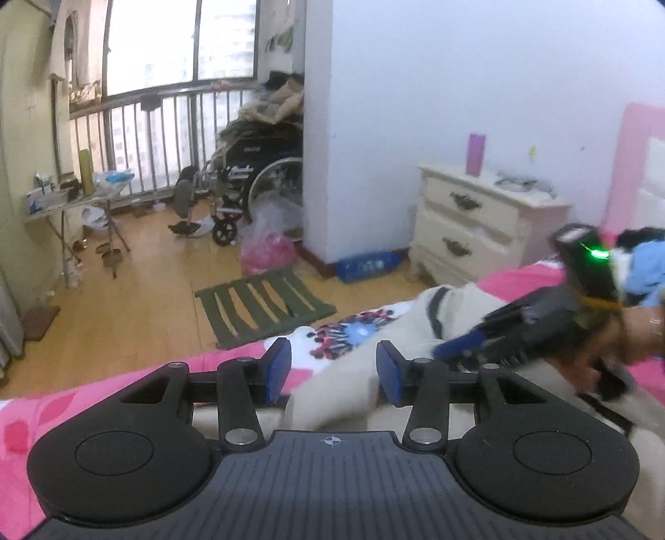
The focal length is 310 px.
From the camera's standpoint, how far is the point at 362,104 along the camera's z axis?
1.054m

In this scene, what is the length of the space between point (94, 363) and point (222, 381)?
111.6 centimetres

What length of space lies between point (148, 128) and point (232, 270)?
1503mm

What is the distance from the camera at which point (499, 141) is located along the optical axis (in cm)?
104.8

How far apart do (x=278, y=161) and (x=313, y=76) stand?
0.442m

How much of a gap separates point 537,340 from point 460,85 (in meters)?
1.248

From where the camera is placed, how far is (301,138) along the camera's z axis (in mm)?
1363

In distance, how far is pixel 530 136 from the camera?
962mm

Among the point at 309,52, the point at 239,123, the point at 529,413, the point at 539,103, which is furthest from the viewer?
the point at 239,123

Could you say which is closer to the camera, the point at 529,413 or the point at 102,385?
the point at 529,413

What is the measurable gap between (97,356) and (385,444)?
46.64 inches

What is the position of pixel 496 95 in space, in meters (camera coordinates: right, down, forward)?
(0.654, -0.724, 0.991)

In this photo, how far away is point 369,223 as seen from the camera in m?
1.307

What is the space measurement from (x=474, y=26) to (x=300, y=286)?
4.146ft

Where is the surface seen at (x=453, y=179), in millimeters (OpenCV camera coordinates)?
(405, -323, 978)

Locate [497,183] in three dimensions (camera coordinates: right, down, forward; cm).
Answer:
(53.4, -29.5, 89.4)

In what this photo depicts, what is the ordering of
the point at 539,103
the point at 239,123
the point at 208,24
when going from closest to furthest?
1. the point at 539,103
2. the point at 239,123
3. the point at 208,24

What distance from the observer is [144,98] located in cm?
172.7

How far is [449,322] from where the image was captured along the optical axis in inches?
13.69

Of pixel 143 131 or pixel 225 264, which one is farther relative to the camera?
pixel 143 131

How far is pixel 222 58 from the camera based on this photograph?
1.905 meters

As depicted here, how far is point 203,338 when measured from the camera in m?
1.001

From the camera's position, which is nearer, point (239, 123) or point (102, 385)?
point (102, 385)
